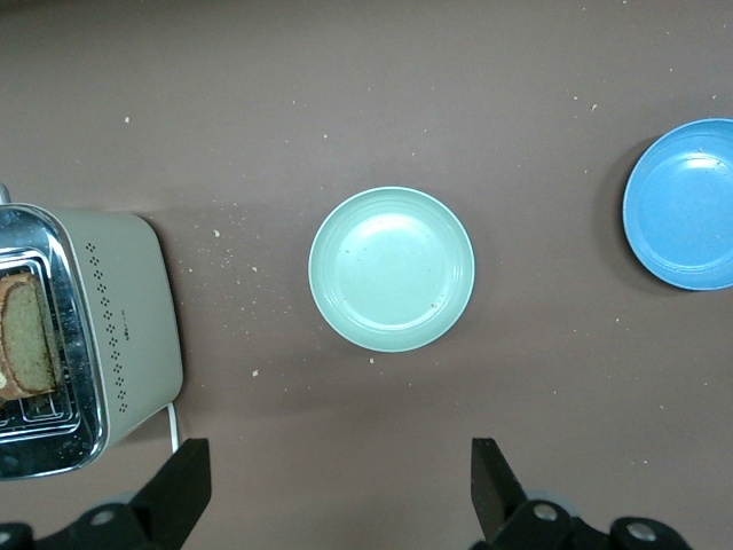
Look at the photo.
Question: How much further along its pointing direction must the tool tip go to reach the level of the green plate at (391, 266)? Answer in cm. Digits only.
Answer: 38.4

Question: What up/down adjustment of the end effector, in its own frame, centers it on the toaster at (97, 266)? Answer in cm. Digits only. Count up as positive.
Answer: +5.3

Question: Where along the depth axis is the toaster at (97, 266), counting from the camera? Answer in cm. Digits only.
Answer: 41.7

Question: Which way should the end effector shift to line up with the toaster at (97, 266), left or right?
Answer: left

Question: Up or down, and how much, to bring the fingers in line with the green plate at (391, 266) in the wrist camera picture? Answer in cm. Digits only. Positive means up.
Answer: +4.5

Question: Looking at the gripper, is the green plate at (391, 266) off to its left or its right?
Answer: right

